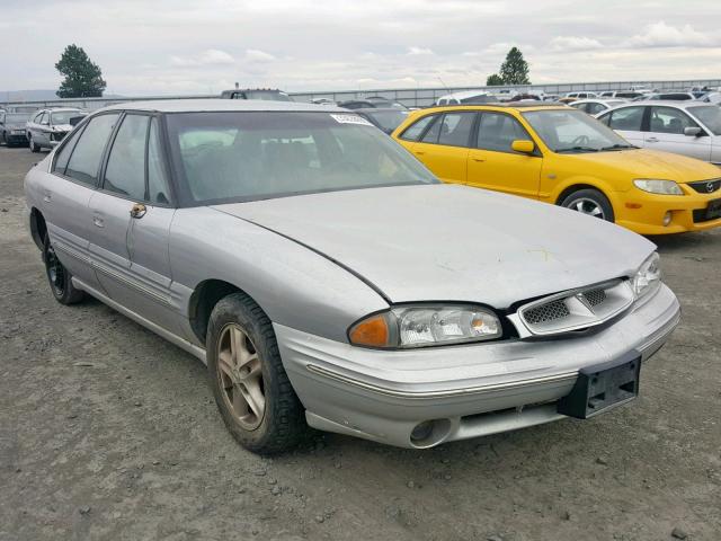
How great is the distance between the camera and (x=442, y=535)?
2324mm

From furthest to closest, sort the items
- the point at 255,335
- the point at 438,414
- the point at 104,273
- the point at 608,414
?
the point at 104,273, the point at 608,414, the point at 255,335, the point at 438,414

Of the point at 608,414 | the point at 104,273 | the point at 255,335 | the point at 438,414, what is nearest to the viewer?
the point at 438,414

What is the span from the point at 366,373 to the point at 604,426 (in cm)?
141

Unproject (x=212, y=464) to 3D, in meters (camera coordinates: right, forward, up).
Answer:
(-0.62, 2.82, -0.81)

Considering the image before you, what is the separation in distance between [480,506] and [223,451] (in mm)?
1126

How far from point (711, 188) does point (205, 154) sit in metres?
5.41

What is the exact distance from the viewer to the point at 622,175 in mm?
6520

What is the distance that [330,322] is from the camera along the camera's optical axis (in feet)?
7.66

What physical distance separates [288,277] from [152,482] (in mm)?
1012

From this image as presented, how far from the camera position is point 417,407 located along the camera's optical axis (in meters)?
2.21

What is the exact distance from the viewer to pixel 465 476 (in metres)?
2.70

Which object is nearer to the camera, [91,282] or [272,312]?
[272,312]

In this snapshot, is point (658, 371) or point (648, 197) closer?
point (658, 371)

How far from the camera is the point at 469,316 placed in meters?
2.34

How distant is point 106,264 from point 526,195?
4753 millimetres

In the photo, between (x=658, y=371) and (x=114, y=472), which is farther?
(x=658, y=371)

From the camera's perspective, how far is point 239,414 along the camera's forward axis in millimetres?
2941

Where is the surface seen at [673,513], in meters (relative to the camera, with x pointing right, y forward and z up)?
(1.12, 2.42, -0.87)

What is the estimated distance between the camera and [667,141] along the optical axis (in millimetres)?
9594

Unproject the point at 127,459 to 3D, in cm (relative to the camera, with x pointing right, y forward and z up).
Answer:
(-99, 287, -80)

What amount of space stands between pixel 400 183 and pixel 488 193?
0.49 metres

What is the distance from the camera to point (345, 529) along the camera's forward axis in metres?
2.38
